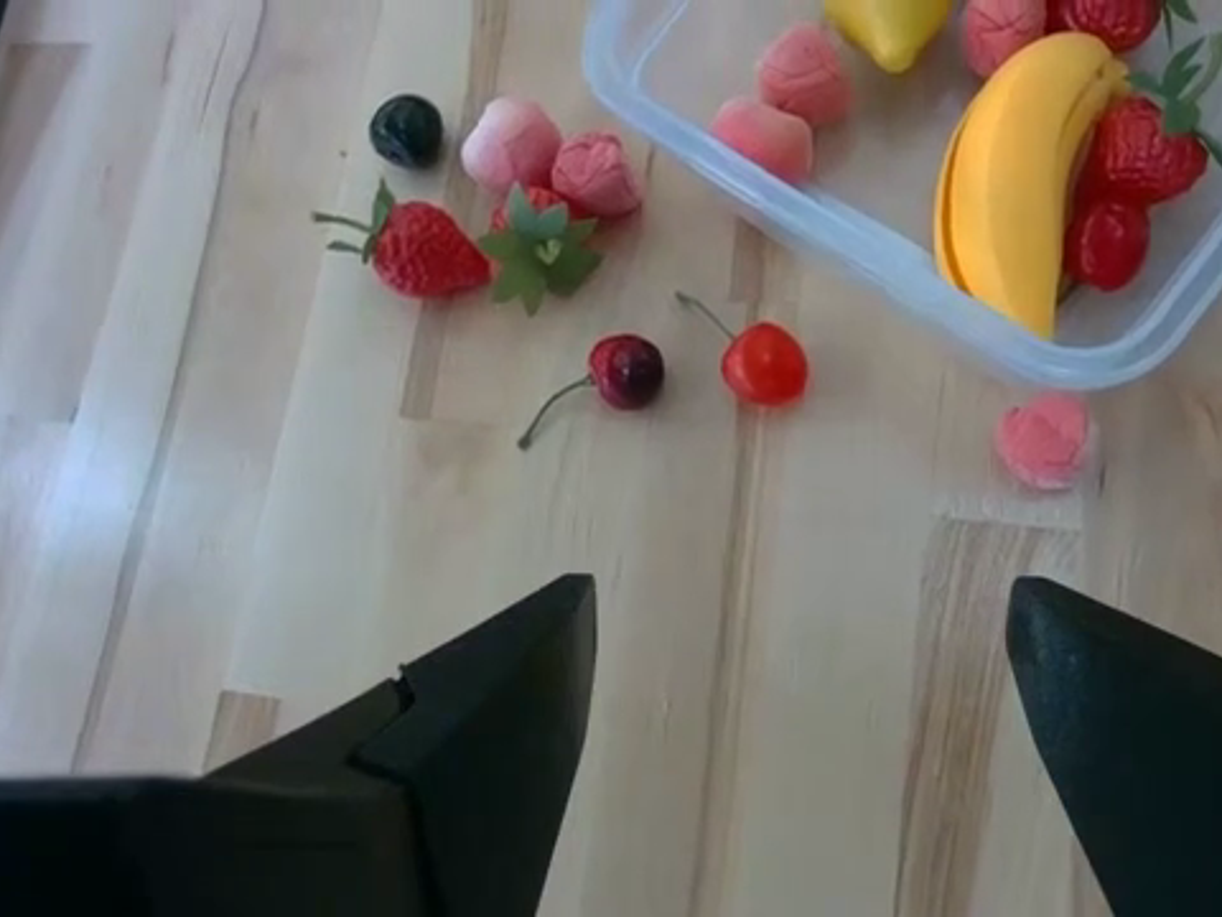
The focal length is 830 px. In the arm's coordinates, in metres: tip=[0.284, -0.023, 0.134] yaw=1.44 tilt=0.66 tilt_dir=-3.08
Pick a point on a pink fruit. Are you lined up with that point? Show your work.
Pink fruit: at (759, 131)
Where the gripper would land if it went straight down: (836, 667)
Offset right in the image ≈ -0.016 m
Offset up in the image ≈ 0.154 m
Image right, in the arm's axes = (cos(yaw), sin(yaw)) = (cos(1.44), sin(1.44)) = (0.130, 0.991)
Image up, in the arm's axes = (-sin(yaw), cos(yaw)) = (-0.991, 0.130)
Move = offset right × image right + offset up × image up = -0.016 × (0.130, 0.991) + 0.154 × (-0.991, 0.130) = (-0.155, 0.004) m
New position = tip + move = (0.284, -0.023) + (-0.155, 0.004) = (0.129, -0.019) m
Length of the move = √((-0.155)² + 0.004²) = 0.155 m
Lined up (within 0.02 m)? 0.155 ≥ 0.02, so no
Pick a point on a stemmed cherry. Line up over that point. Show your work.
Stemmed cherry: at (765, 360)
Where the gripper would land if it went straight down: (836, 667)
Offset right in the image ≈ -0.016 m
Offset up in the image ≈ 0.085 m
Image right, in the arm's axes = (cos(yaw), sin(yaw)) = (cos(1.44), sin(1.44)) = (0.130, 0.991)
Image up, in the arm's axes = (-sin(yaw), cos(yaw)) = (-0.991, 0.130)
Move = offset right × image right + offset up × image up = -0.016 × (0.130, 0.991) + 0.085 × (-0.991, 0.130) = (-0.086, -0.005) m
New position = tip + move = (0.284, -0.023) + (-0.086, -0.005) = (0.198, -0.028) m
Length of the move = √((-0.086)² + (-0.005)²) = 0.086 m
Lined up before moving (within 0.02 m)? 0.086 ≥ 0.02, so no
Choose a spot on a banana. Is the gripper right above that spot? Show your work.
Banana: at (1042, 100)
Where the gripper would land if it went straight down: (836, 667)
Offset right in the image ≈ 0.063 m
Offset up in the image ≈ 0.148 m
Image right, in the arm's axes = (cos(yaw), sin(yaw)) = (cos(1.44), sin(1.44)) = (0.130, 0.991)
Image up, in the arm's axes = (-sin(yaw), cos(yaw)) = (-0.991, 0.130)
Move = offset right × image right + offset up × image up = 0.063 × (0.130, 0.991) + 0.148 × (-0.991, 0.130) = (-0.138, 0.082) m
New position = tip + move = (0.284, -0.023) + (-0.138, 0.082) = (0.146, 0.059) m
Length of the move = √((-0.138)² + 0.082²) = 0.161 m
Lined up (within 0.02 m)? 0.161 ≥ 0.02, so no
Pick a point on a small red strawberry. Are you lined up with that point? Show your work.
Small red strawberry: at (426, 258)
Where the gripper would land if it went straight down: (836, 667)
Offset right in the image ≈ -0.126 m
Offset up in the image ≈ 0.128 m
Image right, in the arm's axes = (cos(yaw), sin(yaw)) = (cos(1.44), sin(1.44)) = (0.130, 0.991)
Image up, in the arm's axes = (-sin(yaw), cos(yaw)) = (-0.991, 0.130)
Move = offset right × image right + offset up × image up = -0.126 × (0.130, 0.991) + 0.128 × (-0.991, 0.130) = (-0.143, -0.108) m
New position = tip + move = (0.284, -0.023) + (-0.143, -0.108) = (0.141, -0.131) m
Length of the move = √((-0.143)² + (-0.108)²) = 0.179 m
Lined up (within 0.02 m)? 0.179 ≥ 0.02, so no
